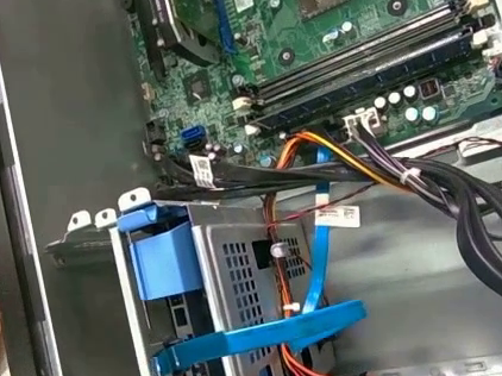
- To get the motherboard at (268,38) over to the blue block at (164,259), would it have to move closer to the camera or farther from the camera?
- closer
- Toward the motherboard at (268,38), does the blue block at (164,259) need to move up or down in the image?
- up
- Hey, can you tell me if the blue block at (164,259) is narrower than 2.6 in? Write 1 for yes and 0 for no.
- 1
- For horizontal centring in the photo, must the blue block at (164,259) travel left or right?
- right
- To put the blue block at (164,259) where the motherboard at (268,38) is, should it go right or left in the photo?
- right
